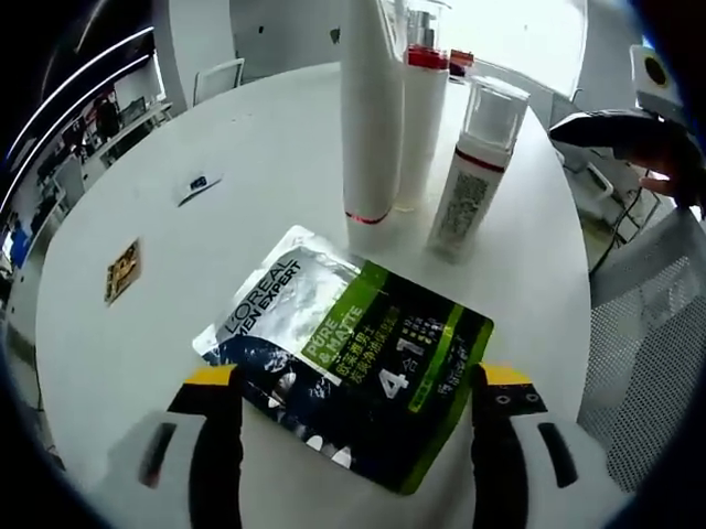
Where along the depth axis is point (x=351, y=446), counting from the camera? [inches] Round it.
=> approx. 4 in
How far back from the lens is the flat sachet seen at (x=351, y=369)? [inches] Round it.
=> approx. 5 in
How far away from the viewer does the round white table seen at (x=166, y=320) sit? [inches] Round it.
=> approx. 5 in
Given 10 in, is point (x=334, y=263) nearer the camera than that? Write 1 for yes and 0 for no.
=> 1
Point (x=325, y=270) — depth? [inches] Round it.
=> approx. 6 in
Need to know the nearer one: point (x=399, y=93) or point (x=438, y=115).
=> point (x=399, y=93)
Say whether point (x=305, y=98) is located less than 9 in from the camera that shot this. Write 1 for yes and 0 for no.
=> 0
